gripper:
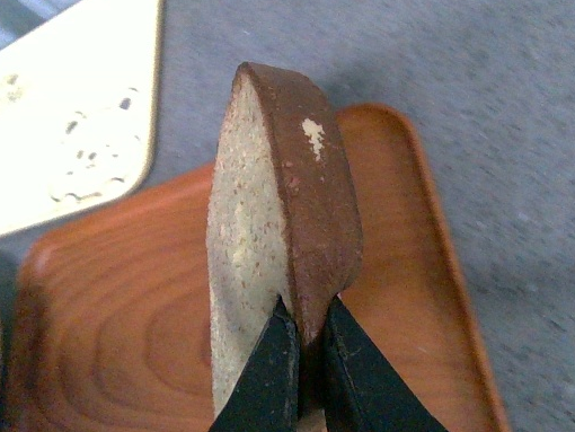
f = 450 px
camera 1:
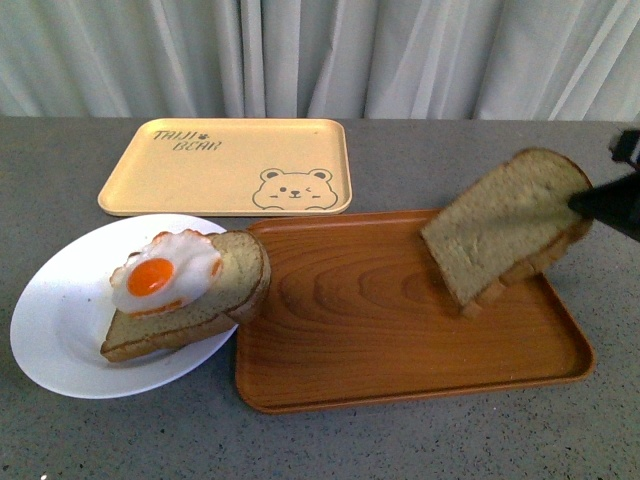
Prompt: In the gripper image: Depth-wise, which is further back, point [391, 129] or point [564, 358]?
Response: The farther one is point [391, 129].

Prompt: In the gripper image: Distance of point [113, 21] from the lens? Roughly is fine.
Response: The depth is 403 millimetres.

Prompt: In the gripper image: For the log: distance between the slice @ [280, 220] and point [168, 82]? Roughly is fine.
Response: Looks like 287 millimetres.

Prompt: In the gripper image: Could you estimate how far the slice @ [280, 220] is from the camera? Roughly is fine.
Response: 90 millimetres, roughly.

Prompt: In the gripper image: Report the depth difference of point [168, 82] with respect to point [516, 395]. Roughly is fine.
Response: Point [168, 82] is farther by 162 millimetres.

